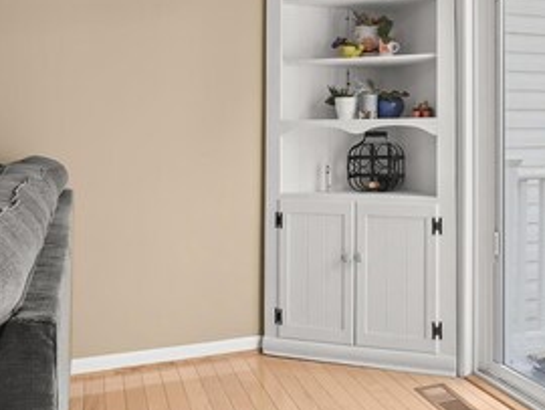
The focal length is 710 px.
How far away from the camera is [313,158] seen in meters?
3.74

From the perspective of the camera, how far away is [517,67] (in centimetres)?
288

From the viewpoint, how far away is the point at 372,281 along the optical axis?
3.35 m

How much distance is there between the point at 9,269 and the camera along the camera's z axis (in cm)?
119

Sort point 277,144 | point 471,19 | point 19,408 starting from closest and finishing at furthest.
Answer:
point 19,408 < point 471,19 < point 277,144

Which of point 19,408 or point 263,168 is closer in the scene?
point 19,408

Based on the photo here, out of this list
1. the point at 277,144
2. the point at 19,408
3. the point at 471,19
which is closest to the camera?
the point at 19,408

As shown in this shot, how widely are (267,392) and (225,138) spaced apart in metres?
1.25

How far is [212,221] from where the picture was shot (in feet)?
12.0

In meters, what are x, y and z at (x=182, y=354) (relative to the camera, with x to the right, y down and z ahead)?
(-0.41, 0.71, 3.65)

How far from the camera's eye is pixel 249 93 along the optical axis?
3.65 metres

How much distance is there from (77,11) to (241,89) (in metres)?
0.81

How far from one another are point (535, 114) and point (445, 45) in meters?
0.59

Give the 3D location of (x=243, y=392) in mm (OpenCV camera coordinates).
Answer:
(-103, 783, 3151)

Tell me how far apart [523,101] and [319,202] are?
110 cm

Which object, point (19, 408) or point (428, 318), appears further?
point (428, 318)

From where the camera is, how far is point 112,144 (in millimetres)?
3505

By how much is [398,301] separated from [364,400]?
52 centimetres

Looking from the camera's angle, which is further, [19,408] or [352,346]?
[352,346]

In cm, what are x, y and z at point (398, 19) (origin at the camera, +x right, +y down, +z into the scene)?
(66, -98, 364)

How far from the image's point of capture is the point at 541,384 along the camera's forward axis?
9.28 feet

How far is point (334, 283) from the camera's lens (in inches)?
136

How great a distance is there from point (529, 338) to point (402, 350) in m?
0.60
